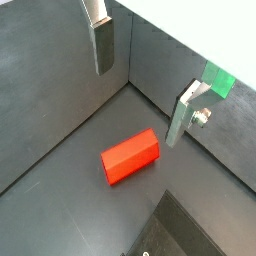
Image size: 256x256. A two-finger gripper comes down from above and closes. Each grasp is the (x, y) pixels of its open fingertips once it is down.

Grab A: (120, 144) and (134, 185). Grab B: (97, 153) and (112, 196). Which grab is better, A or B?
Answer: A

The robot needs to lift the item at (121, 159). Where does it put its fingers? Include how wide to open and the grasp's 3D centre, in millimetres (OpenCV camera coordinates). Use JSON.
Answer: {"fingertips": [[125, 139], [139, 186]], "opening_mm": 80, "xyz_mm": [13, 46, 298]}

